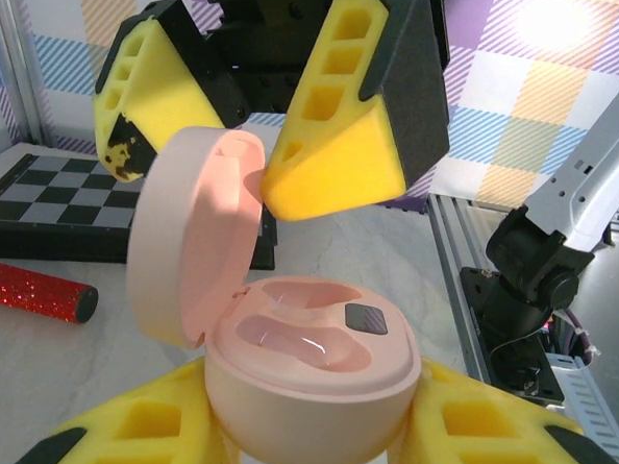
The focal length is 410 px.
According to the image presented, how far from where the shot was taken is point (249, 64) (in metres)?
0.19

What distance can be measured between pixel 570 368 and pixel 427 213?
1.118 feet

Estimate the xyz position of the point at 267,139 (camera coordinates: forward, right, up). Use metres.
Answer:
(0.728, -0.075, 0.165)

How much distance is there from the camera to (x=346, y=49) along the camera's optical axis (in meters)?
0.11

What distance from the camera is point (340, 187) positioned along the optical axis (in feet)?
0.36

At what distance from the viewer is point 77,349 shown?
1.273 feet

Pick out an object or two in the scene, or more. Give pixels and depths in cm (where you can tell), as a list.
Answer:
- open pink charging case [314, 367]
- lid [189, 240]
- red glittery cylinder [34, 296]: 39.5 cm

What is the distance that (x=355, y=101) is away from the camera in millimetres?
99

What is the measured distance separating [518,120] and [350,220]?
326 millimetres

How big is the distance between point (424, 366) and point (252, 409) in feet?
0.12

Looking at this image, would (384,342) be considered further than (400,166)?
No

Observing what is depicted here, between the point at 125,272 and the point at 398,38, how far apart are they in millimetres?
460

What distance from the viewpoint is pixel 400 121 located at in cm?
10.5

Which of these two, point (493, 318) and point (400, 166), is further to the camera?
point (493, 318)

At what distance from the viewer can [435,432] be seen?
0.06 m

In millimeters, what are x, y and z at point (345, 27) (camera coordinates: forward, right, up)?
(111, 10, 56)

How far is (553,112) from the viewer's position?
0.66 meters
